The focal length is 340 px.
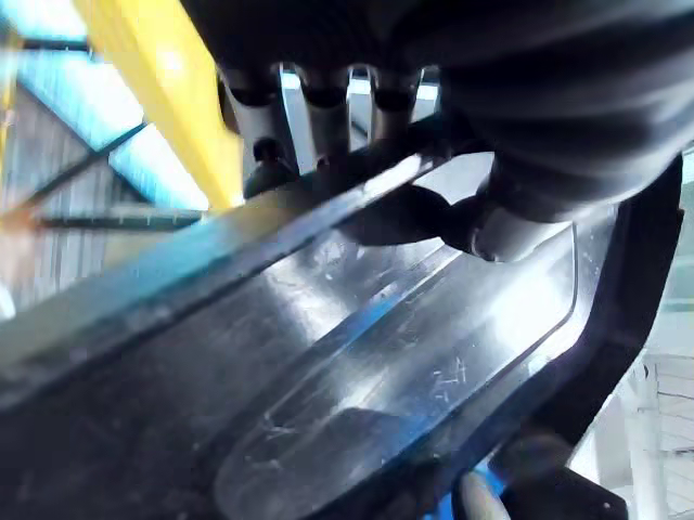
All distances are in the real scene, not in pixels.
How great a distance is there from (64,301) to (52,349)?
0.012 meters

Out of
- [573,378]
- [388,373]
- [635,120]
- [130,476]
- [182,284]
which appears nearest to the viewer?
[635,120]

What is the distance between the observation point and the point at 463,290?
185 millimetres

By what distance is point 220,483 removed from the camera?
0.130 m

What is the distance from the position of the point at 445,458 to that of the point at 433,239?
147mm

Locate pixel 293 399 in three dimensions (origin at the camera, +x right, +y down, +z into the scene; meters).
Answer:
(-0.025, 0.048, 0.137)

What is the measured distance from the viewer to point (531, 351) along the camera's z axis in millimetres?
208

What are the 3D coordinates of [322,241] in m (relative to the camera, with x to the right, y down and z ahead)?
(-0.012, -0.013, 0.118)

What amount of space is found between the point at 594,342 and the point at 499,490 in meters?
0.123

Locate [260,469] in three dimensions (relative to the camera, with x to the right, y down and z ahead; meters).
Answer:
(-0.039, 0.077, 0.139)

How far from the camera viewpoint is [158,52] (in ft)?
1.123

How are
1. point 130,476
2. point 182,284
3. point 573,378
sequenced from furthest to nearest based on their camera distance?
point 573,378 > point 130,476 > point 182,284

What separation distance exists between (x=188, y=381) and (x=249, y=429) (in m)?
0.037

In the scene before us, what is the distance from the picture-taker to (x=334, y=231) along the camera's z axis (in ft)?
0.390

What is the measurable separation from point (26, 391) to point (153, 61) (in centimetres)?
39.0

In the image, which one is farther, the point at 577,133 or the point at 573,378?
the point at 573,378

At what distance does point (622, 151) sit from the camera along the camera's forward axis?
48 mm

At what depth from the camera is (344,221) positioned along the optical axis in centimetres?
11.3

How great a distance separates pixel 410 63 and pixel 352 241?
0.069 m

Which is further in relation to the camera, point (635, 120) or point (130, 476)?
point (130, 476)

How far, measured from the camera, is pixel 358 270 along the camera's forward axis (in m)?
0.135

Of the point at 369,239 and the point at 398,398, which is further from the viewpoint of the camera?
the point at 398,398

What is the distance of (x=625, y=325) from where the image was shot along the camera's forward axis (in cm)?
24.8
